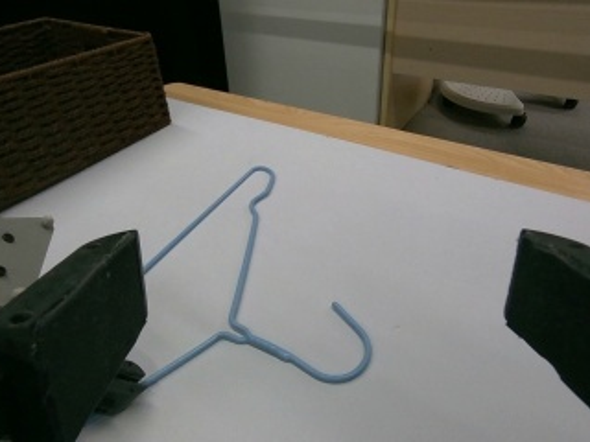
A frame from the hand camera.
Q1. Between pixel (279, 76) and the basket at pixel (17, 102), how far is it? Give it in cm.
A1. approximately 141.8 cm

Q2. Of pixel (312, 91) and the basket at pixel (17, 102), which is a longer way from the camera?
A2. pixel (312, 91)

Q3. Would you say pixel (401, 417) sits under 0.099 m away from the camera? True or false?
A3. false

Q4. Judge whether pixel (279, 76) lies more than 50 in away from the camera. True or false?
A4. true

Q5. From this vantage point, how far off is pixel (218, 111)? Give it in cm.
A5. approximately 57.9 cm

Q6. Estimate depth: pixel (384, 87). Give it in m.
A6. approximately 1.501 m

